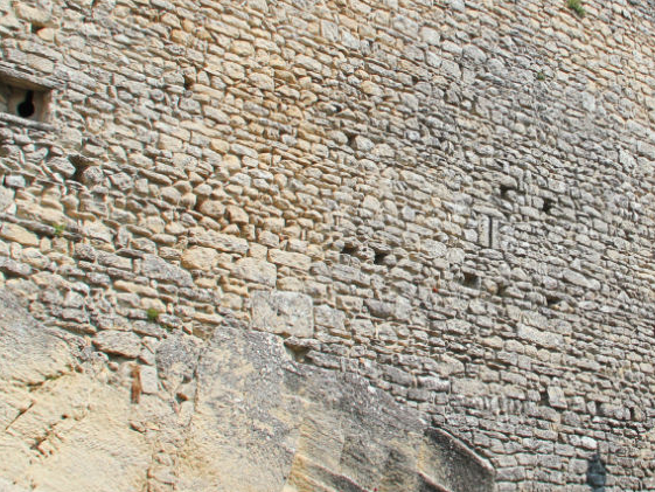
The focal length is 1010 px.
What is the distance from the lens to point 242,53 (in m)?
11.0

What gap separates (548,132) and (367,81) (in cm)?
329

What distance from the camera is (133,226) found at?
9857 millimetres

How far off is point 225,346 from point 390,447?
202cm

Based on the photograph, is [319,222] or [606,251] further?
[606,251]

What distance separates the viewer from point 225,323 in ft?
33.2

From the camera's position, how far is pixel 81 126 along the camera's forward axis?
9.79 meters

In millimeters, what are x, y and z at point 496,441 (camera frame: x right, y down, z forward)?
(2006, 2312, 11940)

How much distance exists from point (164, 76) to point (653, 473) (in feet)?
27.8

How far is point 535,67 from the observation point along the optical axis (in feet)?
46.2

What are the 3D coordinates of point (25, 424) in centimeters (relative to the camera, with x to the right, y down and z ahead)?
(-237, 142, 857)

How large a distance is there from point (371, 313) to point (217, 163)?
2359 millimetres

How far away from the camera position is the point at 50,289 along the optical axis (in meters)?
9.22

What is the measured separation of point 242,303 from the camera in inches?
405

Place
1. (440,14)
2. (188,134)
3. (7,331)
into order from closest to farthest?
(7,331) → (188,134) → (440,14)

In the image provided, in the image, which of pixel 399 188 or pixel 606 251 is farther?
pixel 606 251

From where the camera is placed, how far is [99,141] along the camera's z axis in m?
9.84

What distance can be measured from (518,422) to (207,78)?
216 inches

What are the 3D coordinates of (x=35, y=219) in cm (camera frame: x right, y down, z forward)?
(-251, -24, 930)

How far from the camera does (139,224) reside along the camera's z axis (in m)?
9.90

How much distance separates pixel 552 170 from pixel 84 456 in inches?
303

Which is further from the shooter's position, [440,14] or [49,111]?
[440,14]

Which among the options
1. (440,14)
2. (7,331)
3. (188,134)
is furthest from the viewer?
(440,14)
